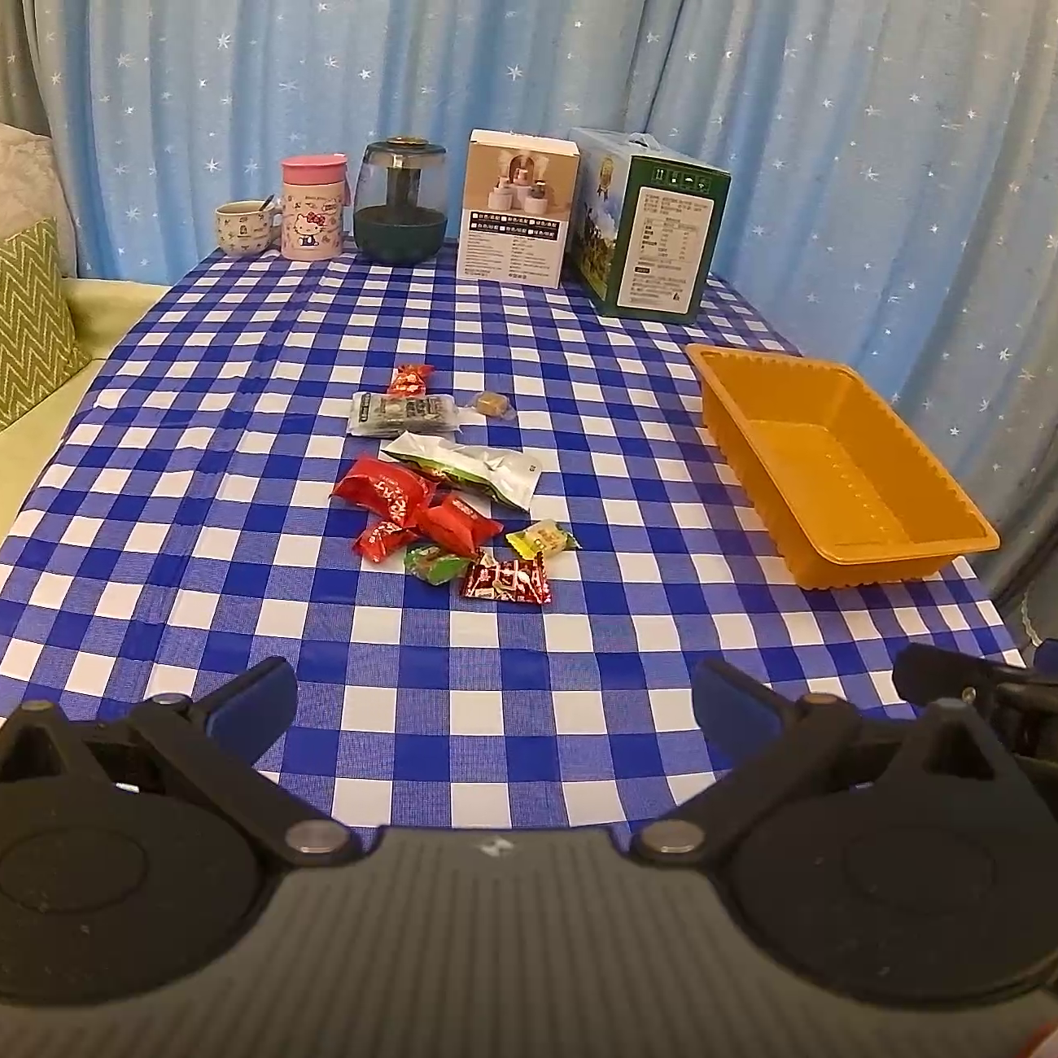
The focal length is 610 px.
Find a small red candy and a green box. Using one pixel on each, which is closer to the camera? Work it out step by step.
Small red candy: pixel (451, 523), depth ≈ 36.8 cm
Green box: pixel (649, 207), depth ≈ 60.5 cm
Compare the depths: 36.8 < 60.5
Closer: small red candy
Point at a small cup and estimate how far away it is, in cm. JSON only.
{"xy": [242, 225], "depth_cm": 70.8}
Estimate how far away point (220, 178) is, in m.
0.974
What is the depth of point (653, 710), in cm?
32.1
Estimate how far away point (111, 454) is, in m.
0.421
